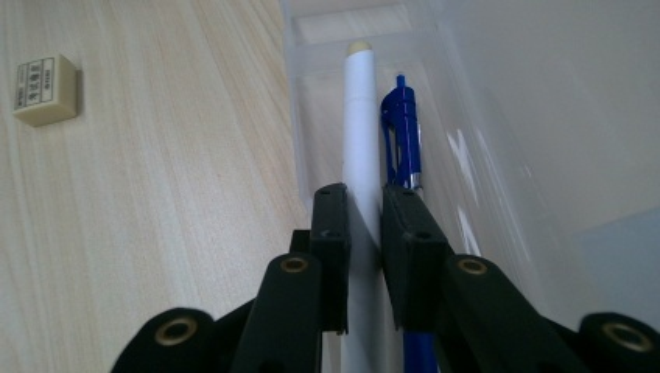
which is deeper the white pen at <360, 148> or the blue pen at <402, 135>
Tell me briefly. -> The blue pen lies farther out.
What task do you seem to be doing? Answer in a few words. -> Picking up or placing stationery
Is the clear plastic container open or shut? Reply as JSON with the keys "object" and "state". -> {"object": "clear plastic container", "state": "open"}
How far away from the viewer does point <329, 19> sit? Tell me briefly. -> 18.7 cm.
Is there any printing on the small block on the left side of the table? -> Yes, it has dark printed characters on it.
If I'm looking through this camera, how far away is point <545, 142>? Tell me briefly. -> Close to 15.2 cm.
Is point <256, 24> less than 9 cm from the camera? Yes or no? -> No
